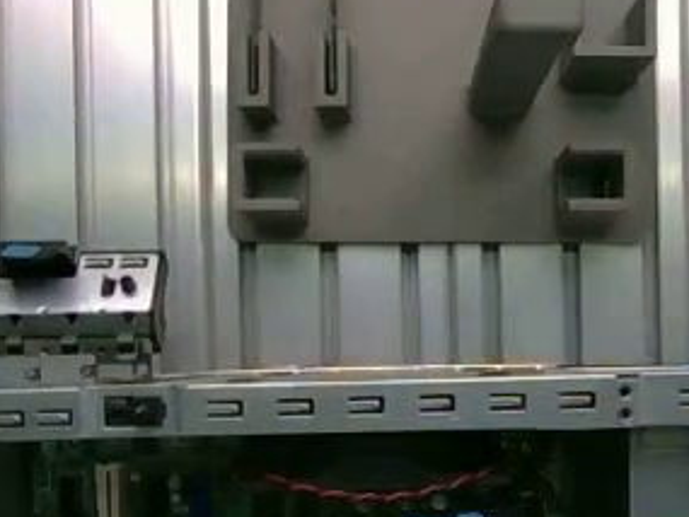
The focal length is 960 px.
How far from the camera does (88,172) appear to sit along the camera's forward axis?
0.490 m

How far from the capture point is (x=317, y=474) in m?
0.305

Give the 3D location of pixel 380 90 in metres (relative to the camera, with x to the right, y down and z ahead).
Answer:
(0.018, -0.081, 0.477)

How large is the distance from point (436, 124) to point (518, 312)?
10.0cm

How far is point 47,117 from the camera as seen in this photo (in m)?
0.493

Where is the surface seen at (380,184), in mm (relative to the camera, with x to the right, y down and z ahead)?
(18, -35, 472)

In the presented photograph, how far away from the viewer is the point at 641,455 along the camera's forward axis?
30.3 cm

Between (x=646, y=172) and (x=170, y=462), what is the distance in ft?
0.886

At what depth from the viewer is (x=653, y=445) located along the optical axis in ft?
0.993

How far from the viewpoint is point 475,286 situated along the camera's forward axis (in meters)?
0.469

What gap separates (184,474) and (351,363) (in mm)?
96

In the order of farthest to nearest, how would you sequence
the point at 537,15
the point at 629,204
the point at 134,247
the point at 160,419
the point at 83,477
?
the point at 134,247
the point at 83,477
the point at 629,204
the point at 537,15
the point at 160,419

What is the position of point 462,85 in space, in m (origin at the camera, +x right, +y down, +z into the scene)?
(0.058, -0.083, 0.474)

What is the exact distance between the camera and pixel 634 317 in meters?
0.462

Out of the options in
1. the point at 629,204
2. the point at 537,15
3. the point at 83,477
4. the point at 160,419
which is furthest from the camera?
the point at 83,477

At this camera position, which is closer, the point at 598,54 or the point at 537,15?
the point at 537,15

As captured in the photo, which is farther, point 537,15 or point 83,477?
point 83,477

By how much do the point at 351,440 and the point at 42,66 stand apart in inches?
11.24

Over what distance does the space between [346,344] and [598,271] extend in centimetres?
12.9

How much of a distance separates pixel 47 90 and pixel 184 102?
0.068 m

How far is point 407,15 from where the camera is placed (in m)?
0.479

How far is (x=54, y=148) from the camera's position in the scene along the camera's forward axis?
49.1cm
